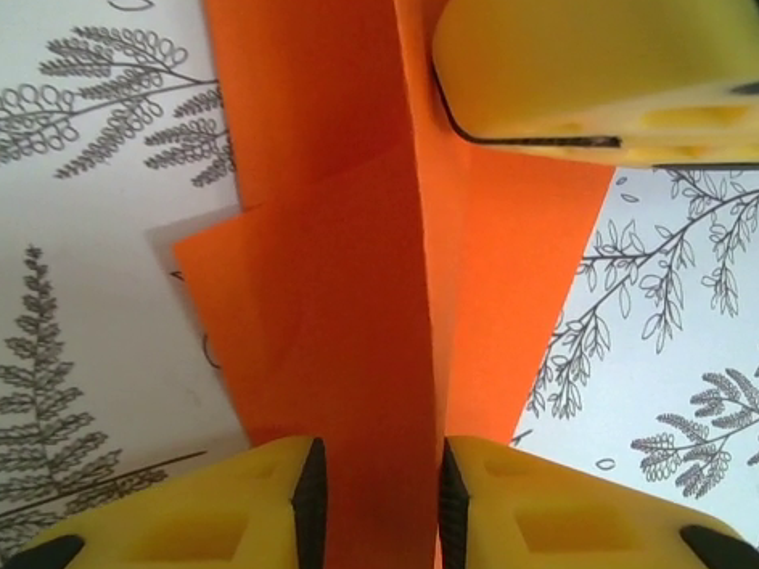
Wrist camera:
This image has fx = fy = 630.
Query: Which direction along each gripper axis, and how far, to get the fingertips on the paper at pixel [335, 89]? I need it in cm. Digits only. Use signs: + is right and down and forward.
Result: -0.7, -5.0, 2.8
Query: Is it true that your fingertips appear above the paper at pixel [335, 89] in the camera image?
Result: no
